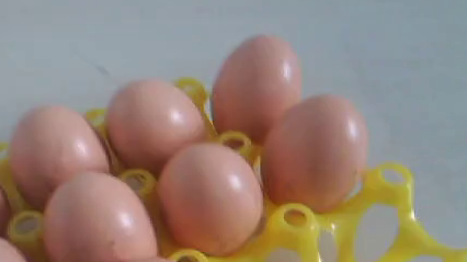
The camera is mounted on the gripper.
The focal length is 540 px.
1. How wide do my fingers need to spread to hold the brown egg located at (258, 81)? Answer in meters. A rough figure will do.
0.05 m
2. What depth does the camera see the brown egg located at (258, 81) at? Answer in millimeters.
234 mm
